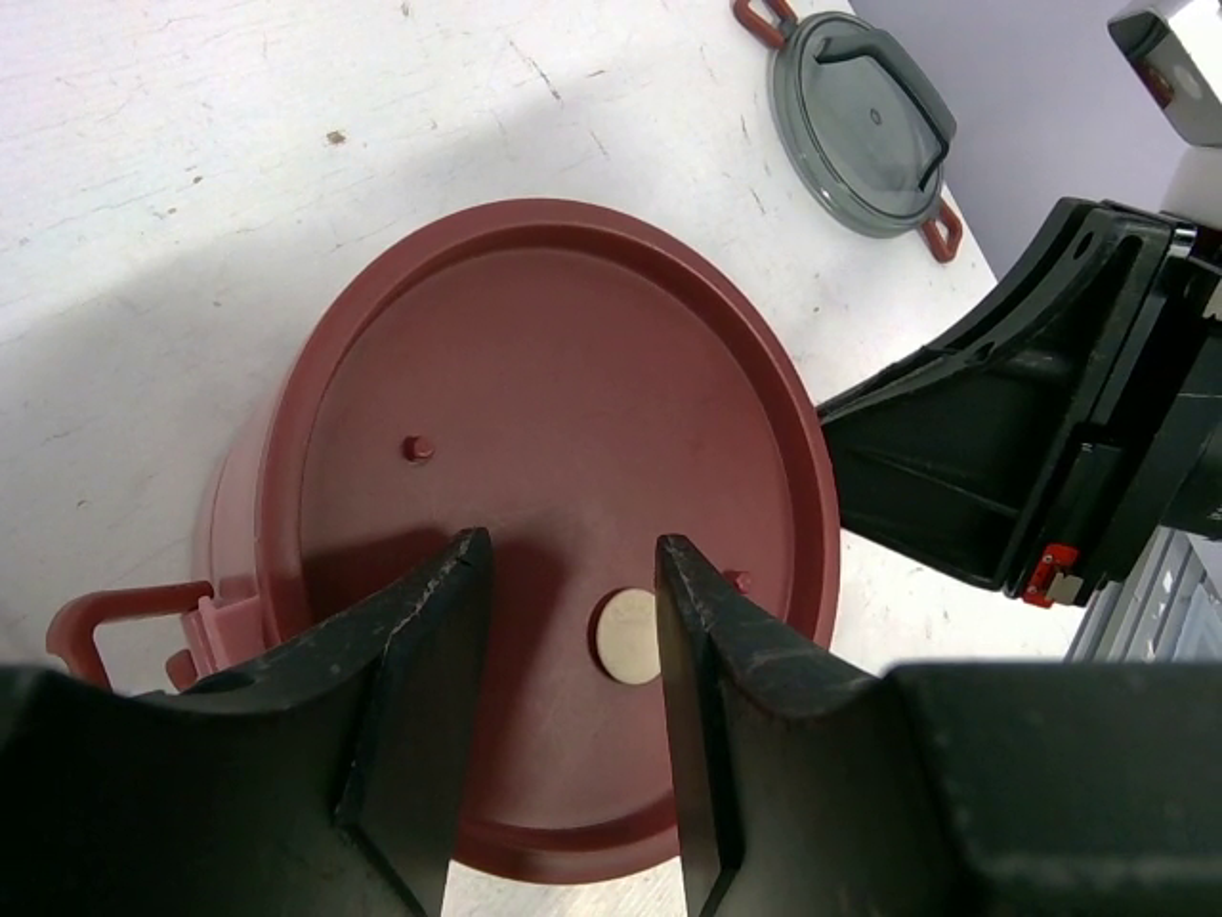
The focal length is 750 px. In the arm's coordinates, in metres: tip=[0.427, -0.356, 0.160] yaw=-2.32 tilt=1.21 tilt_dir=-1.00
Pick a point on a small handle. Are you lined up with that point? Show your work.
Small handle: pixel (871, 42)
Spot straight below the gripper: (535, 557)
Gap right in the image ≈ 0.244 m
Gap up in the image ≈ 0.319 m
Image right, in the arm's axes = (cos(yaw), sin(yaw)) = (cos(-2.32), sin(-2.32)) = (-0.681, -0.732)
Image up, in the arm's axes = (-sin(yaw), cos(yaw)) = (0.732, -0.681)
Move = gap right × image right + gap up × image up = 0.244 × (-0.681, -0.732) + 0.319 × (0.732, -0.681) = (0.067, -0.396) m
Goal = tip + move = (0.427, -0.356) + (0.067, -0.396) = (0.494, -0.752) m
Length of the move = √(0.067² + (-0.396)²) = 0.402 m
Lined up (within 0.02 m)? 0.402 ≥ 0.02, so no
